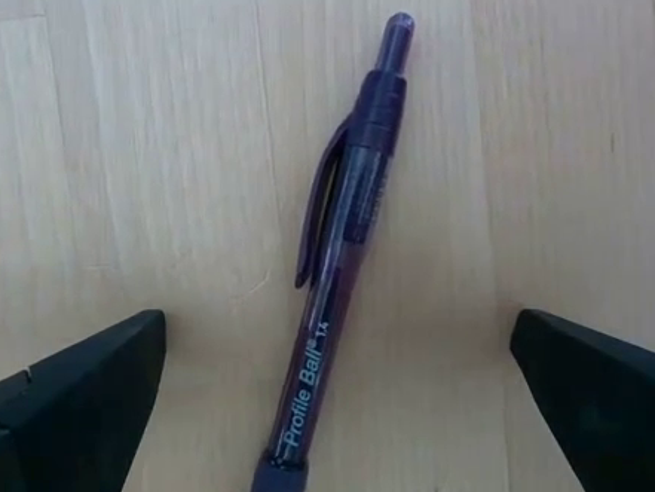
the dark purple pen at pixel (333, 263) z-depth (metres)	0.099
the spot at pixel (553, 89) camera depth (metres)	0.107
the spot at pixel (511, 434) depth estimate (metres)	0.111
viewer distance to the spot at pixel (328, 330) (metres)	0.100
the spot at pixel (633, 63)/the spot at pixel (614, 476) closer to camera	spot at pixel (614, 476)
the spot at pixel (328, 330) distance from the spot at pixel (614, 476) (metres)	0.053
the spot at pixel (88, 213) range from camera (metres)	0.102
